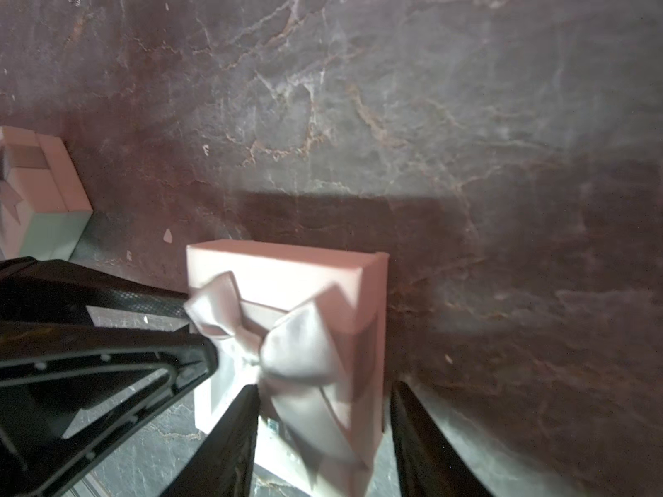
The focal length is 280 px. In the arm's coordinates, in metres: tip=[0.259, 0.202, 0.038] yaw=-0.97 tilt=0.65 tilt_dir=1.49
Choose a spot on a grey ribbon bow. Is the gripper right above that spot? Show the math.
Grey ribbon bow: pixel (293, 344)
Going straight down, the gripper lands at: (322, 402)
Gap right in the picture ≈ -0.002 m
Gap up in the picture ≈ 0.024 m
Picture right, in the arm's axes = (cos(yaw), sin(yaw)) = (cos(-0.97), sin(-0.97)) = (0.565, -0.825)
Picture up, in the arm's axes = (-sin(yaw), cos(yaw)) = (0.825, 0.565)
Move = gap right * picture right + gap up * picture up = -0.002 * (0.565, -0.825) + 0.024 * (0.825, 0.565) = (0.019, 0.015) m
Target = tip + move = (0.259, 0.202) + (0.019, 0.015) = (0.278, 0.217) m
Distance to move = sqrt(0.019^2 + 0.015^2) = 0.024 m
Lined up (within 0.02 m)? 0.024 >= 0.02, so no
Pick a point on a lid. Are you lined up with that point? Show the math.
Lid: pixel (285, 266)
Going straight down, the gripper lands at: (322, 402)
Gap right in the picture ≈ -0.007 m
Gap up in the picture ≈ 0.045 m
Picture right, in the arm's axes = (cos(yaw), sin(yaw)) = (cos(-0.97), sin(-0.97)) = (0.565, -0.825)
Picture up, in the arm's axes = (-sin(yaw), cos(yaw)) = (0.825, 0.565)
Move = gap right * picture right + gap up * picture up = -0.007 * (0.565, -0.825) + 0.045 * (0.825, 0.565) = (0.033, 0.031) m
Target = tip + move = (0.259, 0.202) + (0.033, 0.031) = (0.292, 0.233) m
Distance to move = sqrt(0.033^2 + 0.031^2) = 0.045 m
Lined up (within 0.02 m)? 0.045 >= 0.02, so no
